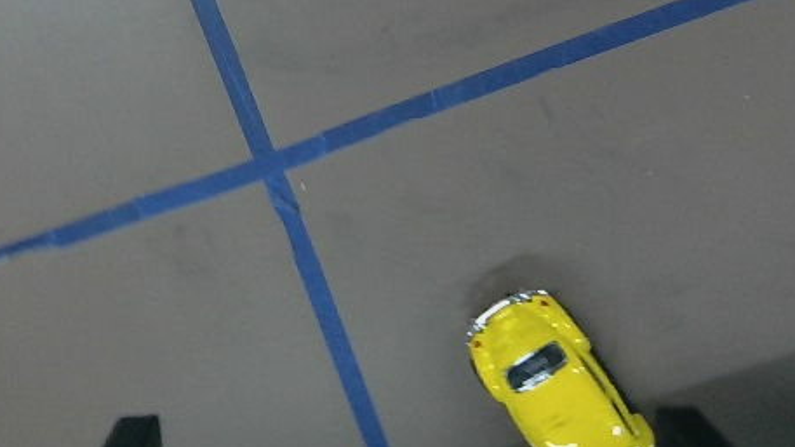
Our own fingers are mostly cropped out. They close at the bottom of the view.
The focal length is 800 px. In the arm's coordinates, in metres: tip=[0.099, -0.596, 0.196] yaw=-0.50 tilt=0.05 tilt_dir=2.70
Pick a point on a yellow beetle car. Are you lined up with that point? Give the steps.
Yellow beetle car: at (534, 362)
Going straight down, the gripper lands at: (394, 226)
Offset right in the image ≈ 0.057 m
Offset up in the image ≈ -0.052 m
Image right, in the arm's axes = (cos(yaw), sin(yaw)) = (cos(-0.50), sin(-0.50)) = (0.878, -0.479)
Image up, in the arm's axes = (-sin(yaw), cos(yaw)) = (0.479, 0.878)
Move = offset right * image right + offset up * image up = 0.057 * (0.878, -0.479) + (-0.052) * (0.479, 0.878) = (0.025, -0.073) m
Goal = tip + move = (0.099, -0.596) + (0.025, -0.073) = (0.124, -0.669) m
Length of the move = sqrt(0.025^2 + (-0.073)^2) = 0.077 m
Lined up (within 0.02 m)? 0.077 >= 0.02, so no
